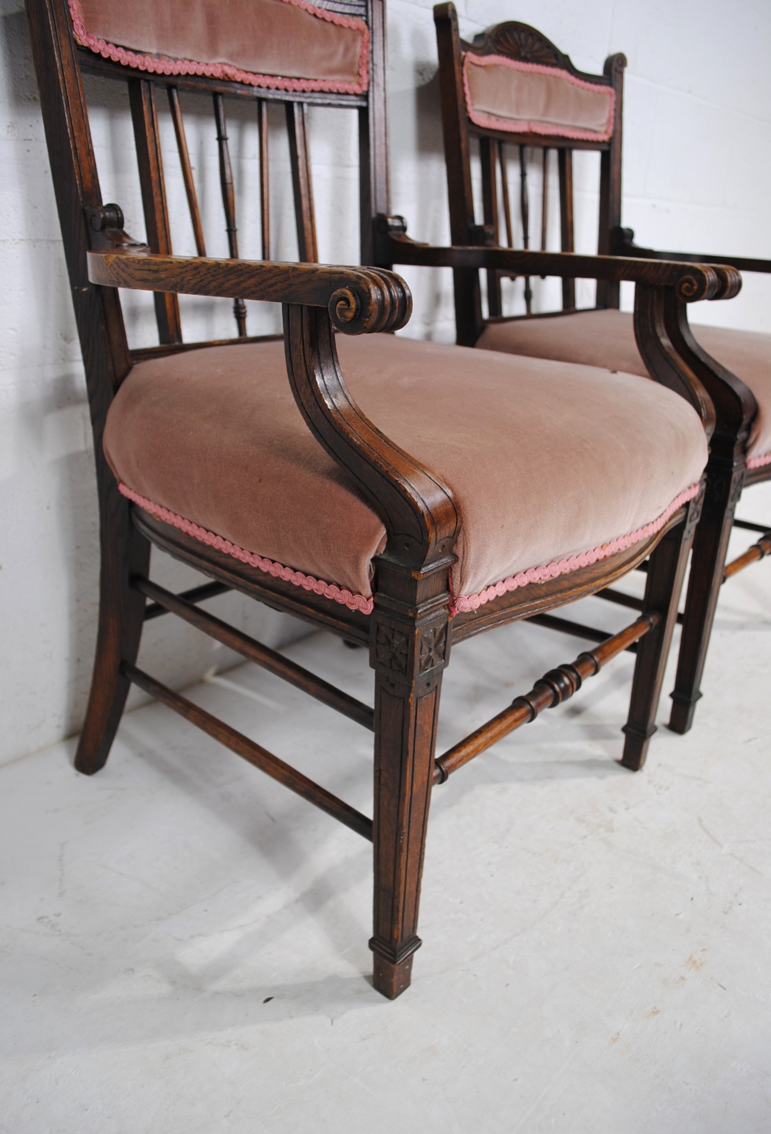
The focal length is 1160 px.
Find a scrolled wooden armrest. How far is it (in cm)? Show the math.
Location: (312, 372)
Edges: (115, 205), (455, 532)
Size in the image = √((455 − 115)² + (532 − 205)²) = 472 px
True size ≈ 40.1 cm
Depth = focal length × true size / size in the image = 1160 × 40.1 / 472 = 98.6 cm
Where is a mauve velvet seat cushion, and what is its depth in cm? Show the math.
Location: (432, 407)
Edges: (105, 443), (704, 462)
Size in the image = √((704 − 105)² + (462 − 443)²) = 599 px
True size ≈ 58.1 cm
Depth = focal length × true size / size in the image = 1160 × 58.1 / 599 = 112.5 cm
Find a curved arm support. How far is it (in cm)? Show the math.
Location: (368, 447)
Edges: (284, 308), (447, 565)
Size in the image = √((447 − 284)² + (565 − 308)²) = 304 px
True size ≈ 25.9 cm
Depth = focal length × true size / size in the image = 1160 × 25.9 / 304 = 98.8 cm
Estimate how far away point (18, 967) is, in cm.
123.0
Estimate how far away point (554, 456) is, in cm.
108.5
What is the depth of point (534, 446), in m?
1.079
